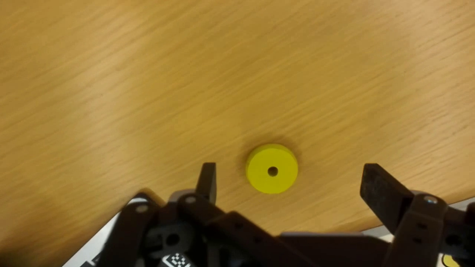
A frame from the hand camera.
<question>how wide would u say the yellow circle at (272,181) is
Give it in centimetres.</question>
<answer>around 3.6 centimetres</answer>
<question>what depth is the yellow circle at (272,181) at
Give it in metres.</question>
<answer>around 0.189 metres</answer>
